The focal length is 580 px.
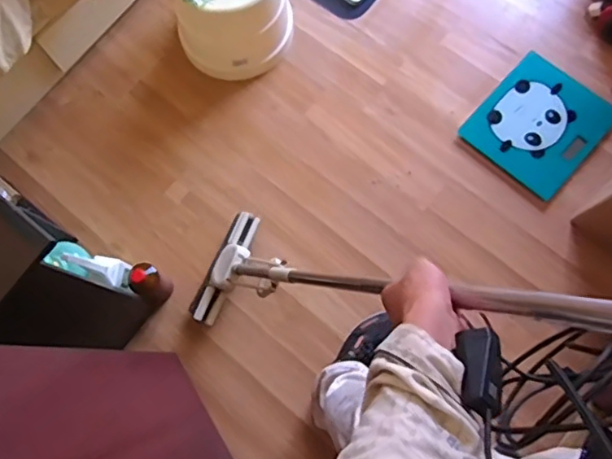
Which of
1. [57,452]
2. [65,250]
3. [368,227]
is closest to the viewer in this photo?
[57,452]

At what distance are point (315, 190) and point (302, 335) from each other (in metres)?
0.326

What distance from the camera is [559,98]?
135.4 centimetres

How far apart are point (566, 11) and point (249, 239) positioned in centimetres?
95.8

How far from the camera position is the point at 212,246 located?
1.295 metres

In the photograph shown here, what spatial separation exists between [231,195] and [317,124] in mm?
264

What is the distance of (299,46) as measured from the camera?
1.397 m

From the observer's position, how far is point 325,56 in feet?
4.598

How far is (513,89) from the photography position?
1376 millimetres

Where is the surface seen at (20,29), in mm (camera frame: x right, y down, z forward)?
(-592, -414, 1134)

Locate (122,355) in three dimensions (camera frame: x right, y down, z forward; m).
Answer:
(-0.293, 0.199, 0.910)

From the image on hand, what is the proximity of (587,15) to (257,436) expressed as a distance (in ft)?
4.053

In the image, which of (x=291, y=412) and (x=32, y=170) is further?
(x=32, y=170)

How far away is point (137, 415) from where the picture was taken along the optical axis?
81.9cm

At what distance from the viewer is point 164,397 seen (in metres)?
0.992

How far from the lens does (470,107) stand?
137.6 centimetres

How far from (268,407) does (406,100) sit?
29.87 inches

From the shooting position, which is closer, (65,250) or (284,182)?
(65,250)

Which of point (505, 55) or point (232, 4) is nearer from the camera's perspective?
point (232, 4)

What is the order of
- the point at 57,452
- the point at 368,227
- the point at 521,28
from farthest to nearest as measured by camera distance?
the point at 521,28
the point at 368,227
the point at 57,452

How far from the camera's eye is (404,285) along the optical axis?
0.590 metres

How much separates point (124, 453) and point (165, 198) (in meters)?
0.702

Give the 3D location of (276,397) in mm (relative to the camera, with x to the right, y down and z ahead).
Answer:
(-62, 337, 1182)
